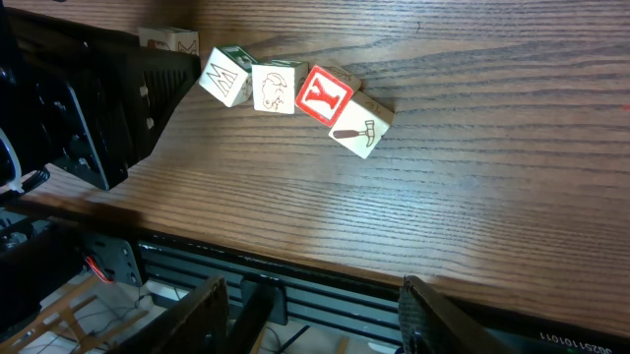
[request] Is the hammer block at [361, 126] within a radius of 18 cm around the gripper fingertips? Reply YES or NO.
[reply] YES
